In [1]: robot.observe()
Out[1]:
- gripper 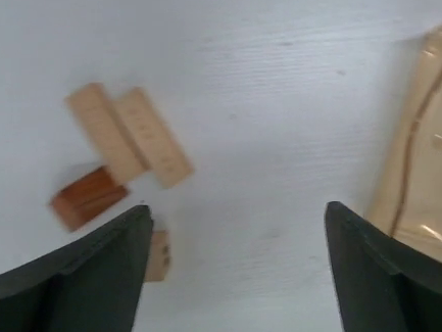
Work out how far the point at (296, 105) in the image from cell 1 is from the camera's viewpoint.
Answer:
11.8 in
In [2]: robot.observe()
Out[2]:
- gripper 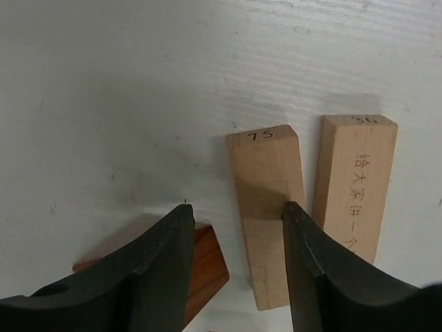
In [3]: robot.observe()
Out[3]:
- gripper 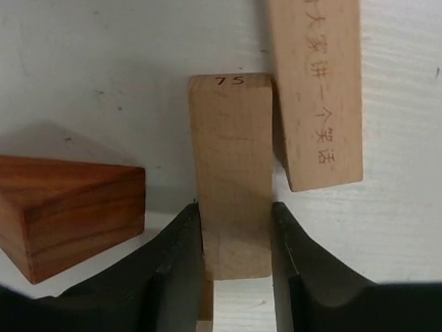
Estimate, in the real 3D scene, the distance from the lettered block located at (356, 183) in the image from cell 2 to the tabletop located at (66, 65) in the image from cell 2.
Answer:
4.3 in
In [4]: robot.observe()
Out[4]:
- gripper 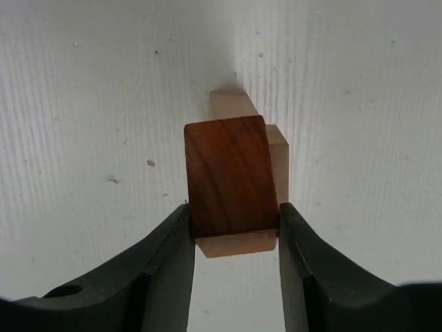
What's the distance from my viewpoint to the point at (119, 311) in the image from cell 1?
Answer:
4.5 in
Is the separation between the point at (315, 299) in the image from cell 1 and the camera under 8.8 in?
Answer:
no
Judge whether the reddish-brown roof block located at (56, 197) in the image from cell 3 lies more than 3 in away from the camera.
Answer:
yes
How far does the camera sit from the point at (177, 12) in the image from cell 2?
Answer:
5.2 in
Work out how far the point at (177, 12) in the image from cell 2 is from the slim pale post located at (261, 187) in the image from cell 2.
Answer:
2.7 in
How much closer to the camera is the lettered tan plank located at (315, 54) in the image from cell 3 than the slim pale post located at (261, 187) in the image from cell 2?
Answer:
1.5 in
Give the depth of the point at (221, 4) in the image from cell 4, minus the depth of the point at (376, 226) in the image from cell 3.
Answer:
3.0 in
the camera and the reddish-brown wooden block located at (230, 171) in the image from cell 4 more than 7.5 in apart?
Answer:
no
